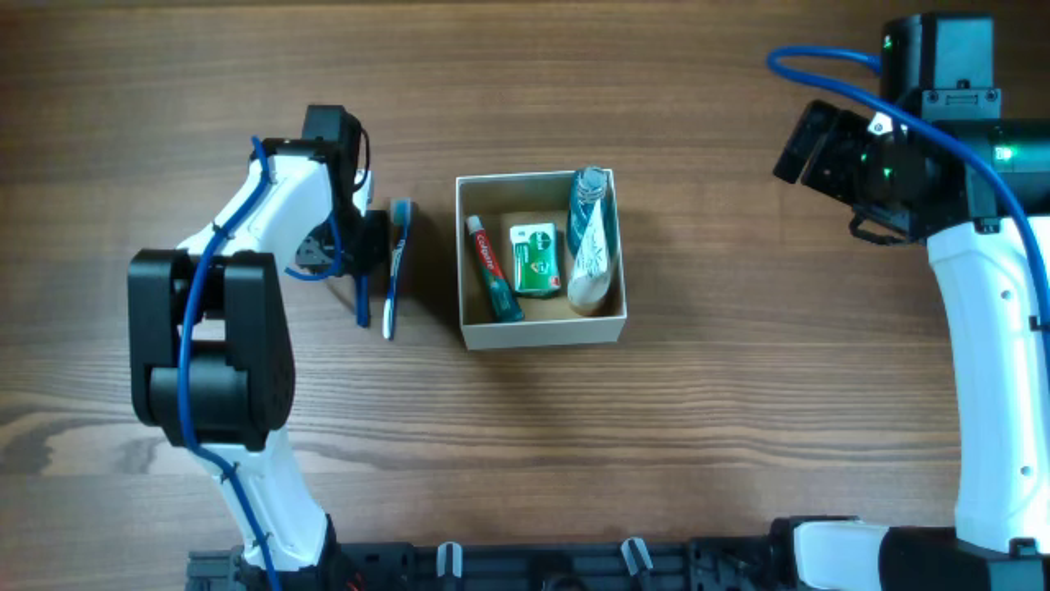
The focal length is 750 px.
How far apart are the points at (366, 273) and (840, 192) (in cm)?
51.0
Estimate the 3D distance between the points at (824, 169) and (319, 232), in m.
0.479
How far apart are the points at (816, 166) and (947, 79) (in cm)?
14.1
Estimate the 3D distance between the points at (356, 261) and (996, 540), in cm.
64.7
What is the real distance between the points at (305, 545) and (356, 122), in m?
0.425
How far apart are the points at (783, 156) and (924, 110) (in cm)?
16.3
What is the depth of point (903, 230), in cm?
59.7
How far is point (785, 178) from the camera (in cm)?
62.7
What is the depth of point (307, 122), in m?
0.758
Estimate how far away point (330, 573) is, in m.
0.693
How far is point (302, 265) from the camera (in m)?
0.839
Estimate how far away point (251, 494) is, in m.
0.577
